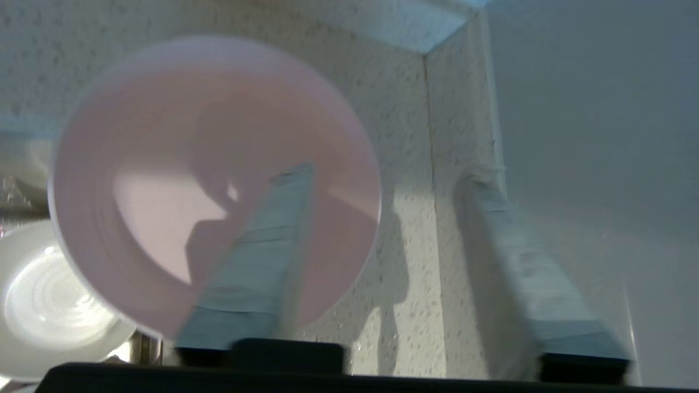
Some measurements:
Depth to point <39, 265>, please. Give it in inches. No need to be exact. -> 12 inches
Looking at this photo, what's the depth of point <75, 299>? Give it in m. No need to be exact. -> 0.31 metres
